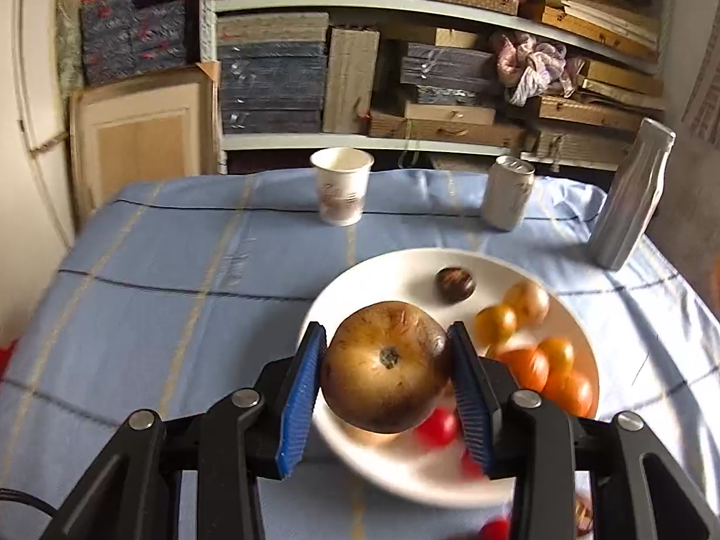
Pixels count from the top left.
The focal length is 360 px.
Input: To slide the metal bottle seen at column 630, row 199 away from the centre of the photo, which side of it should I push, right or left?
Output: left
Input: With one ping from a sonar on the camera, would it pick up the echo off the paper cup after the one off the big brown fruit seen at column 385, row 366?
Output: yes
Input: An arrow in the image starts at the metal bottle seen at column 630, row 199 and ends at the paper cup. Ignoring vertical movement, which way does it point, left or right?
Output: left
